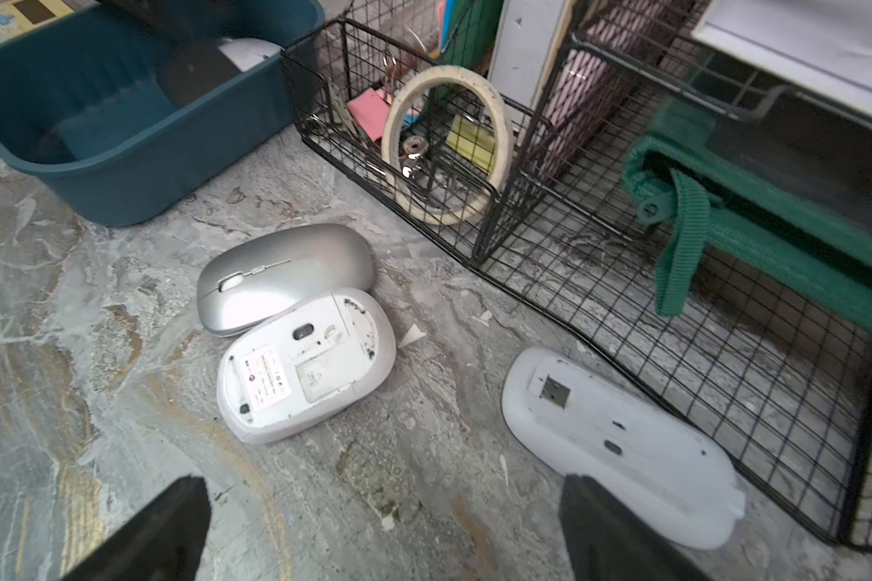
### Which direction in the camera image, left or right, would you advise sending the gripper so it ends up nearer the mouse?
left

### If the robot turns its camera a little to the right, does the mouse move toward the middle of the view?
no

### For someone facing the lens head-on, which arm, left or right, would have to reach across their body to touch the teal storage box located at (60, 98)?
left

